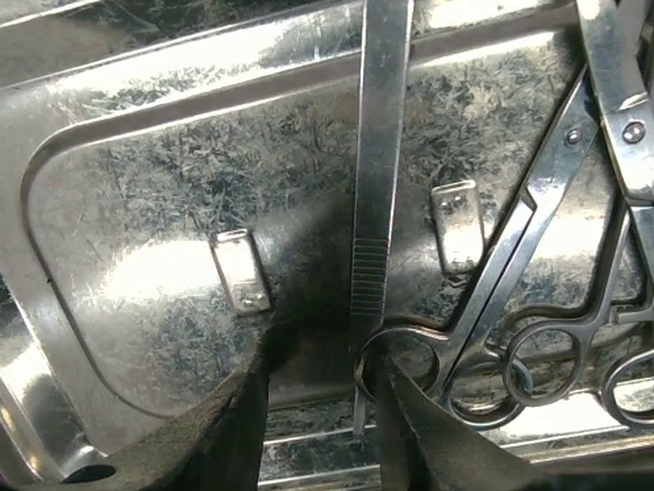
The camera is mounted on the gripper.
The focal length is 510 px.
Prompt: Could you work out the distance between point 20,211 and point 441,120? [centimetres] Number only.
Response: 11.4

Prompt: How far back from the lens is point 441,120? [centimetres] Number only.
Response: 12.5

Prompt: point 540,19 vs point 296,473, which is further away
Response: point 296,473

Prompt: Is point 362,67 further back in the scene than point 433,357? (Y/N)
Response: N

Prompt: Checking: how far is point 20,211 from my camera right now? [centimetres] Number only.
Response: 14.2

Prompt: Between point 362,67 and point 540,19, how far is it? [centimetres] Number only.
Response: 4.1

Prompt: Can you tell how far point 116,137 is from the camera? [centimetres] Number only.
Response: 13.3

